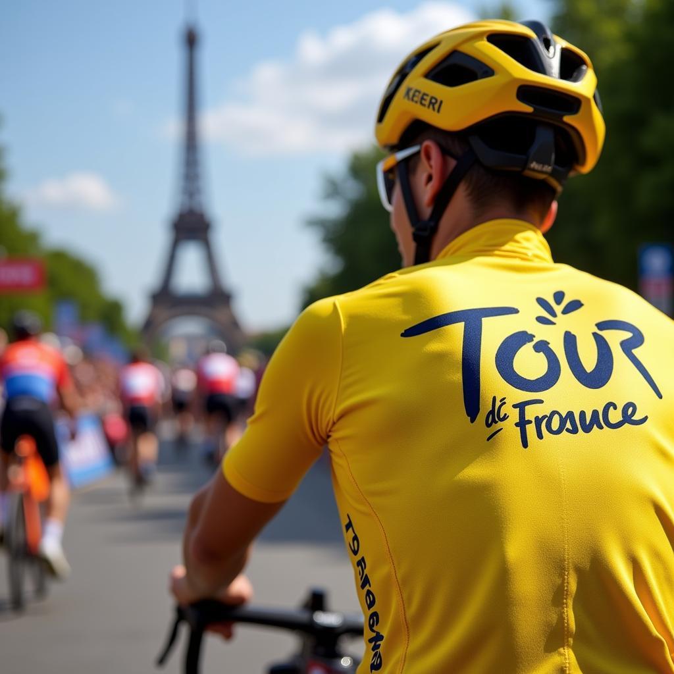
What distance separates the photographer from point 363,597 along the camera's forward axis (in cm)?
183

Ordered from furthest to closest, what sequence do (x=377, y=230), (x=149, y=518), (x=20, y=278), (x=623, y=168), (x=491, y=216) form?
(x=377, y=230), (x=20, y=278), (x=623, y=168), (x=149, y=518), (x=491, y=216)

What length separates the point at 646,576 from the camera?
5.60ft

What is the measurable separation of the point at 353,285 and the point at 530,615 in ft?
164

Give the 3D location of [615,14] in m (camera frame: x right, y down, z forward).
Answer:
(8.09, -9.40, 32.66)

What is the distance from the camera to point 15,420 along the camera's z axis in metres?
8.52

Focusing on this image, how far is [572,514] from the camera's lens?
67.1 inches

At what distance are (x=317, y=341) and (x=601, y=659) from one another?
660 millimetres

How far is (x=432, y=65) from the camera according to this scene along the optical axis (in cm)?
225

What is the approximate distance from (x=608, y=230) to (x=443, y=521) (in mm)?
25216

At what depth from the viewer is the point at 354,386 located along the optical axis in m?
1.83

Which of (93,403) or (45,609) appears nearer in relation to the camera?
(45,609)

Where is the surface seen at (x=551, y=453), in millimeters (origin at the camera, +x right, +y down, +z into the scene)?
(335, 181, 1748)

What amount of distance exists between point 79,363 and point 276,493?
27316 mm

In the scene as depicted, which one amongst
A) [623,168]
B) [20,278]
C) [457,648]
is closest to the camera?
[457,648]

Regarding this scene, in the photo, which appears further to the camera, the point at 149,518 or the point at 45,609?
the point at 149,518

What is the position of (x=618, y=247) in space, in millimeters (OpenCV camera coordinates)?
(6536, -2087, 26062)

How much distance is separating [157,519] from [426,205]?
12.2m

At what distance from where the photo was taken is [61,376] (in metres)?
9.03

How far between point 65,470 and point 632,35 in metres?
15.9

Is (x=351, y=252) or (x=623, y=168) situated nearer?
(x=623, y=168)

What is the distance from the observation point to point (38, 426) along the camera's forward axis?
8.56m

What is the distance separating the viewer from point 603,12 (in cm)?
3212
